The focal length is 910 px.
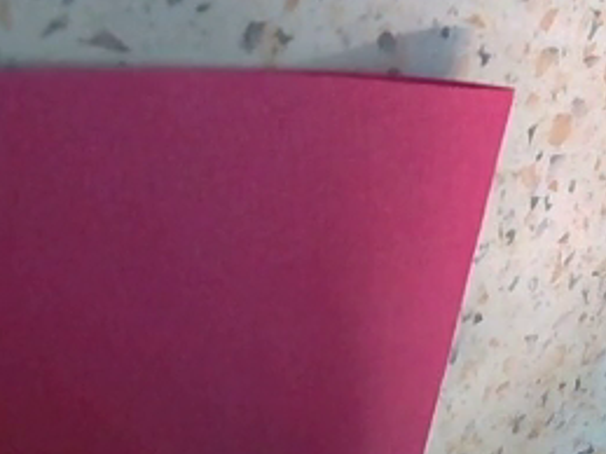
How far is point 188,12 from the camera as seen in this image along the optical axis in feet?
0.22

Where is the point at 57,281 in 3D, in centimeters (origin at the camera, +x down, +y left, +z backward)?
(0.4, 1.7, -6.5)

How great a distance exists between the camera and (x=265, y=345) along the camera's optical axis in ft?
0.27

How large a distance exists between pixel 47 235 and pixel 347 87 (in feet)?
0.10

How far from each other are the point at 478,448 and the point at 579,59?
0.05 metres

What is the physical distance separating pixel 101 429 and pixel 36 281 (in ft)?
0.05

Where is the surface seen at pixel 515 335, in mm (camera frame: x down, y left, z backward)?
(14, -27, -116)

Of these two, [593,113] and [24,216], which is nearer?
[24,216]

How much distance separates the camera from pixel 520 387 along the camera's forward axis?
0.12 metres

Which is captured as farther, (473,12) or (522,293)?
(522,293)

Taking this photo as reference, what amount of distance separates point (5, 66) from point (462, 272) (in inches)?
2.19

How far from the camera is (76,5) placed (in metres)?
0.06

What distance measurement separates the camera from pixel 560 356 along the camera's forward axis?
127 mm

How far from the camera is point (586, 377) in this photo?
135 mm

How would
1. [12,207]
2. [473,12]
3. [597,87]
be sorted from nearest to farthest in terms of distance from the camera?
1. [12,207]
2. [473,12]
3. [597,87]

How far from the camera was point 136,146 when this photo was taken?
0.07 m

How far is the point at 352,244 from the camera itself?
8.4 cm

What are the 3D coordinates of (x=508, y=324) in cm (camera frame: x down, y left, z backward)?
(1.2, -2.6, -11.4)

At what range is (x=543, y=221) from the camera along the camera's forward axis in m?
0.11

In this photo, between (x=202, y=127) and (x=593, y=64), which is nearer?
(x=202, y=127)

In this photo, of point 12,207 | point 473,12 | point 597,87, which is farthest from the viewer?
point 597,87
